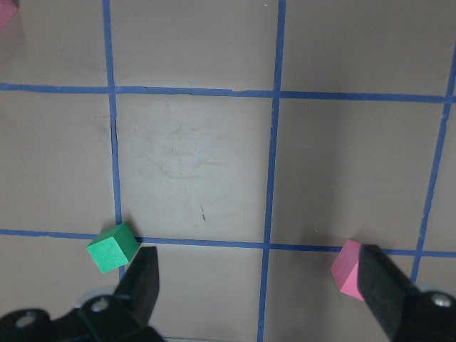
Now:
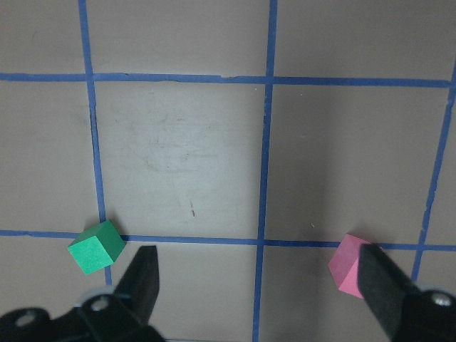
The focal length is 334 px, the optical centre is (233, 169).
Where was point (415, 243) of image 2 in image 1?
[413, 249]
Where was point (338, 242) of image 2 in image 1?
[340, 247]
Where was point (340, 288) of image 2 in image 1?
[341, 290]
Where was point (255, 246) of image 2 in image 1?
[261, 250]
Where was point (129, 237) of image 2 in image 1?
[142, 239]
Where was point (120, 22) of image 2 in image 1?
[141, 40]
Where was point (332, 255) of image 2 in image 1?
[334, 259]
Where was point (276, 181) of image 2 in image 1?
[281, 188]
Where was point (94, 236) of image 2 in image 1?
[111, 237]
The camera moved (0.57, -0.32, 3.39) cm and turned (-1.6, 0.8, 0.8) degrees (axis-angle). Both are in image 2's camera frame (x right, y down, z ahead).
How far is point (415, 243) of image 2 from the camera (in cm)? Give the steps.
In image 1: (413, 249)
Lens distortion: small
With the camera's turn undone = (413, 249) rotated by (1.6, -0.8, -0.8) degrees = (407, 236)
Parallax in x = 407 − 415 = -8 px, too small to triangulate
Depth by eye ≈ 49.7 cm
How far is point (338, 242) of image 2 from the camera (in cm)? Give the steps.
In image 1: (340, 247)
Lens distortion: small
With the camera's turn undone = (340, 247) rotated by (1.6, -0.8, -0.8) degrees = (335, 235)
Parallax in y = 235 − 242 = -7 px, too small to triangulate
Depth by eye ≈ 50.0 cm
